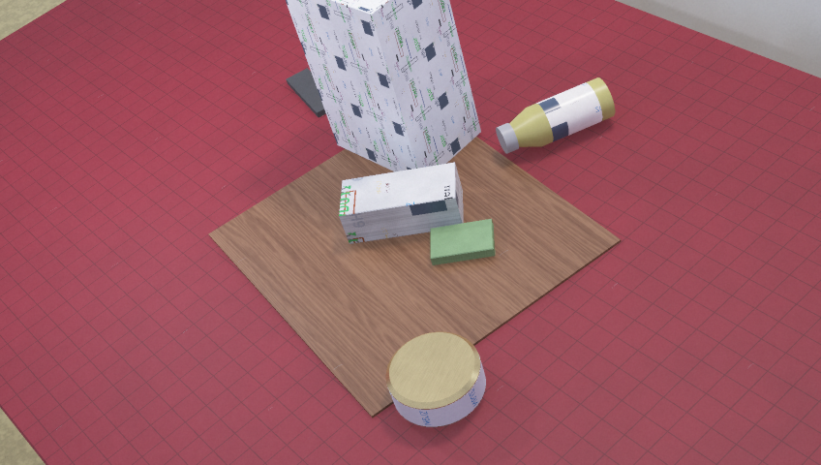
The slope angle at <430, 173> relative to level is 0°.
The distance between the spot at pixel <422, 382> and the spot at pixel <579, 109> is 372 millimetres.
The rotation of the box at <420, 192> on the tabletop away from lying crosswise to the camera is 1°.
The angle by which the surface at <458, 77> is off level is 90°.
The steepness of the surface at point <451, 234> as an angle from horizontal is 0°.
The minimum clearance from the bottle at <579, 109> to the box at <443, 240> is 93 millimetres.
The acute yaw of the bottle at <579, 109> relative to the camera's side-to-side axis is 20°.
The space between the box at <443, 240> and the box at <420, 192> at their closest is 5 millimetres.
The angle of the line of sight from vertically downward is 47°.
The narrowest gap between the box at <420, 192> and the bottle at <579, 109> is 61 millimetres.
